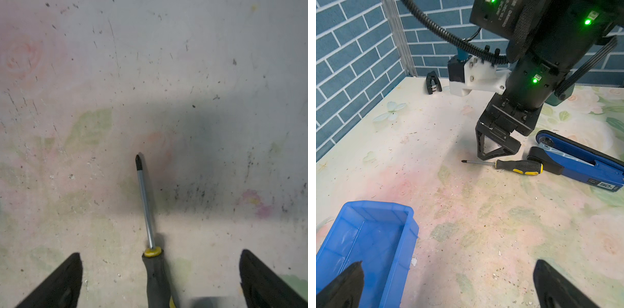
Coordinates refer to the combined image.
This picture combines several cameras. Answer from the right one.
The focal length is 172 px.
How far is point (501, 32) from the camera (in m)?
0.16
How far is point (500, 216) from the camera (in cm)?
29.7
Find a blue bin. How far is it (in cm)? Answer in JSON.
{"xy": [366, 239], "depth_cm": 31.6}
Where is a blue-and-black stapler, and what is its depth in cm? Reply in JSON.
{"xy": [585, 161], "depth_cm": 29.5}
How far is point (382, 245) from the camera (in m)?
0.30
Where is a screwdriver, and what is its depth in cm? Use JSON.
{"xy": [519, 166], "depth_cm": 32.3}
